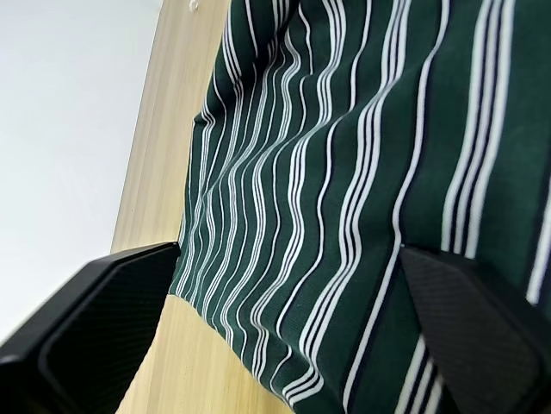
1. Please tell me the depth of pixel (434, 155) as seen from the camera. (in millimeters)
88 millimeters
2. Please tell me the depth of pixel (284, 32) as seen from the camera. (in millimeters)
169 millimeters
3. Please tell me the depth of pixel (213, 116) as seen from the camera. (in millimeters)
241 millimeters
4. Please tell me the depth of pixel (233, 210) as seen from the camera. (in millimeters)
191 millimeters
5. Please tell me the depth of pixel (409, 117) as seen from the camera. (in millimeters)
94 millimeters
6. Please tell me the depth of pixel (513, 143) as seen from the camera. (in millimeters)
74 millimeters
